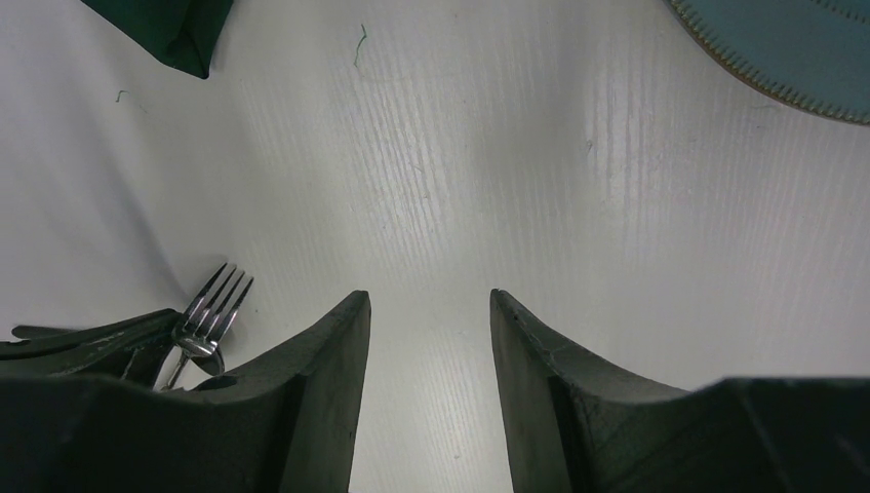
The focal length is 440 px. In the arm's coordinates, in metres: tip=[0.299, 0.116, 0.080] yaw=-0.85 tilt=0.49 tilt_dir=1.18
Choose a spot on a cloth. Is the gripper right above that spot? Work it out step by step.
Cloth: pixel (173, 26)
Where the gripper would land: (464, 217)
Gap right in the image ≈ -0.111 m
Gap up in the image ≈ 0.083 m
Image right, in the arm's axes = (cos(yaw), sin(yaw)) = (cos(-0.85), sin(-0.85)) = (0.660, -0.751)
Image up, in the arm's axes = (-sin(yaw), cos(yaw)) = (0.751, 0.660)
Move = gap right · image right + gap up · image up = -0.111 · (0.660, -0.751) + 0.083 · (0.751, 0.660) = (-0.011, 0.138) m
Target = tip + move = (0.299, 0.116) + (-0.011, 0.138) = (0.288, 0.254) m
Distance to move = √((-0.011)² + 0.138²) = 0.138 m
Lined up (within 0.02 m)? 0.138 ≥ 0.02, so no
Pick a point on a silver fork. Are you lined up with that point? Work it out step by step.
Silver fork: pixel (203, 324)
Where the gripper would land: (464, 217)
Gap right in the image ≈ -0.157 m
Gap up in the image ≈ -0.080 m
Image right, in the arm's axes = (cos(yaw), sin(yaw)) = (cos(-0.85), sin(-0.85)) = (0.660, -0.751)
Image up, in the arm's axes = (-sin(yaw), cos(yaw)) = (0.751, 0.660)
Move = gap right · image right + gap up · image up = -0.157 · (0.660, -0.751) + (-0.080) · (0.751, 0.660) = (-0.164, 0.065) m
Target = tip + move = (0.299, 0.116) + (-0.164, 0.065) = (0.135, 0.181) m
Distance to move = √((-0.164)² + 0.065²) = 0.176 m
Lined up (within 0.02 m)? 0.176 ≥ 0.02, so no
